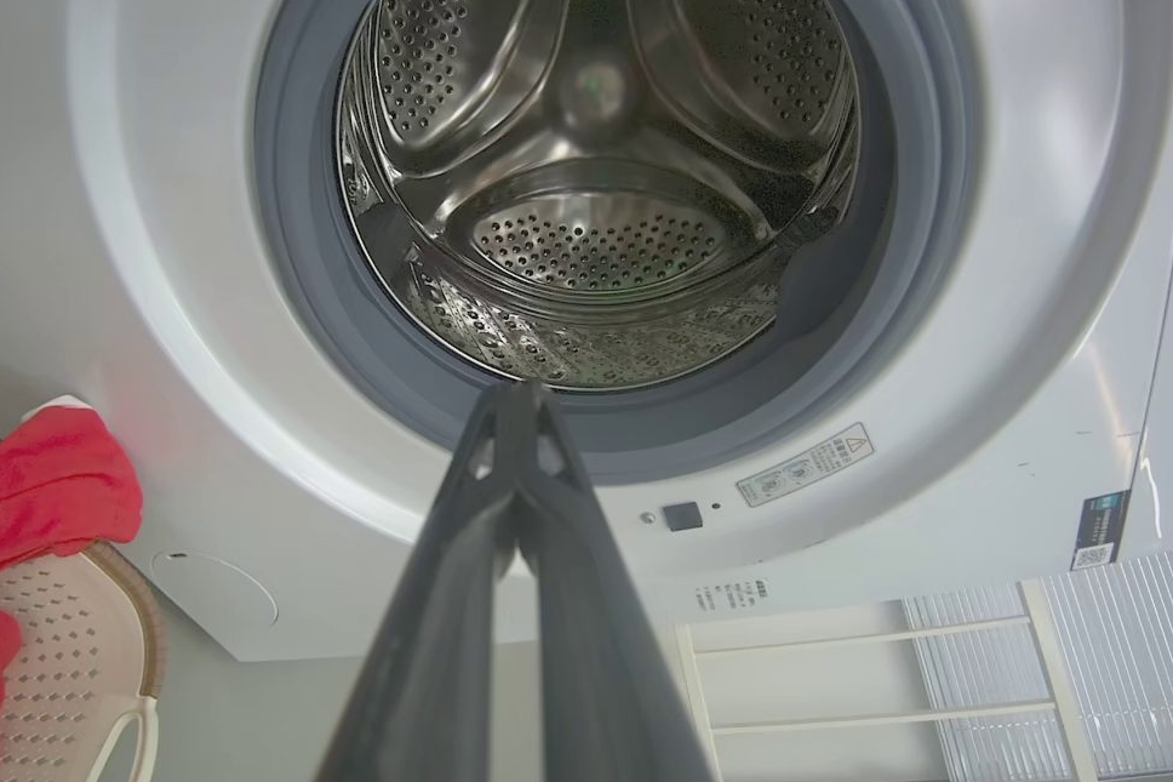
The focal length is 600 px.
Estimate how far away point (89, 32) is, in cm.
26.6
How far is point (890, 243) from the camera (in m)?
0.282
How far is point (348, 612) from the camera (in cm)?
49.4
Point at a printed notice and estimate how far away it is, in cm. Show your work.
Position in the image: (846, 450)
Endpoints: (744, 498), (868, 437)
Apparent span = √((868 - 744)² + (498 - 437)²) = 138 px
Physical span ≈ 8.3 cm
Depth = focal length × physical span / apparent span = 600 × 8.3 / 138 = 36.1 cm
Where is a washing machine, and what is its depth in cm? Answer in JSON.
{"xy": [436, 141], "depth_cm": 67.2}
